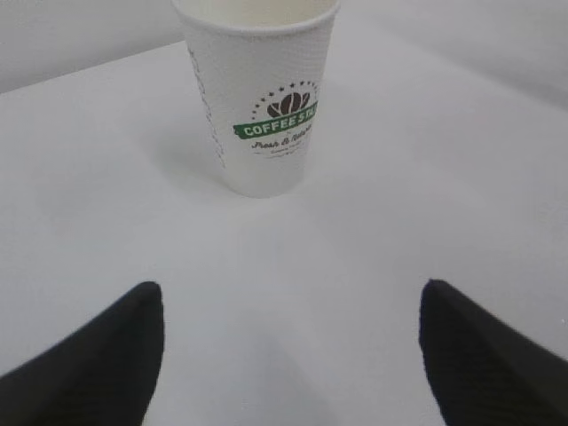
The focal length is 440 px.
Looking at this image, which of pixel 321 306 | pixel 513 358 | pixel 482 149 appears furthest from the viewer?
pixel 482 149

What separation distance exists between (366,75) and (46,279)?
0.304 metres

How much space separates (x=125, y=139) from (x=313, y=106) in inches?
6.15

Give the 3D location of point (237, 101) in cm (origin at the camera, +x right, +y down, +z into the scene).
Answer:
(-2.4, -5.0, 22.3)

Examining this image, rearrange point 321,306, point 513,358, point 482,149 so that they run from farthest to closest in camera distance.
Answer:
point 482,149 → point 321,306 → point 513,358

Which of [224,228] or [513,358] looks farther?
[224,228]

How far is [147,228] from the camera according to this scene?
0.262 m

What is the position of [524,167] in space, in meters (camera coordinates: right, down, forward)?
(0.167, -0.022, 0.305)

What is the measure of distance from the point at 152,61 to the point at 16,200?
19.5 centimetres

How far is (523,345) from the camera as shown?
0.080 metres

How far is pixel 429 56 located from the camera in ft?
1.402

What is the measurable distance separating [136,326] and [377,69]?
0.369 metres

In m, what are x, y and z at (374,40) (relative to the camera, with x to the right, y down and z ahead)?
(0.094, -0.164, 0.454)

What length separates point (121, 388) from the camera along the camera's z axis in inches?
3.32

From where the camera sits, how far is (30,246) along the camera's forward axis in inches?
9.89

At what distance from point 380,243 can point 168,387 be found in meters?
0.135

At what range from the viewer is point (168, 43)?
464 mm

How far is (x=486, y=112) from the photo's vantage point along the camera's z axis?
35.6 cm

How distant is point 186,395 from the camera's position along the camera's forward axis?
0.191 m

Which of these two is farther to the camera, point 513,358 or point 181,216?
point 181,216

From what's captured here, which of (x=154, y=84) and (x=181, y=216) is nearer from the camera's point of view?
(x=181, y=216)

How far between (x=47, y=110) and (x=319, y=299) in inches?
10.78

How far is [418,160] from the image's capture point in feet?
1.021
